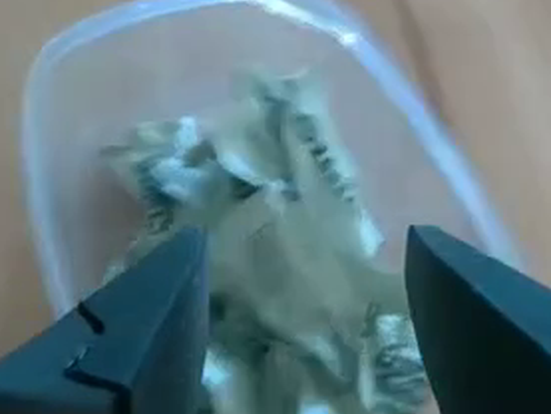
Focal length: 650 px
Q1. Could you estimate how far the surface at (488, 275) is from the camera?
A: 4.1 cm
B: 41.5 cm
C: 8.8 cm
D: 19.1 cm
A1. C

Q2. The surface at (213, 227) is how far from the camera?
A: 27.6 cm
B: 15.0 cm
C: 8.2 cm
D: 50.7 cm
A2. B

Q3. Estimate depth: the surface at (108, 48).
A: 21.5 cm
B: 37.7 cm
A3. A

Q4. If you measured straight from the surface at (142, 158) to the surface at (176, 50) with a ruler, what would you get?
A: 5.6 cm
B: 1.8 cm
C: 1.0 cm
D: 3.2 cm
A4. A

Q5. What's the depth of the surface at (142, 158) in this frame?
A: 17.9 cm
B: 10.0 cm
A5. A

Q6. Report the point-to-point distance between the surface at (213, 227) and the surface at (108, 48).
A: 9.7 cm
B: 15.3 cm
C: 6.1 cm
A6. A

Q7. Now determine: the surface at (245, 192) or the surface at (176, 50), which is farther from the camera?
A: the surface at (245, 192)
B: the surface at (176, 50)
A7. B

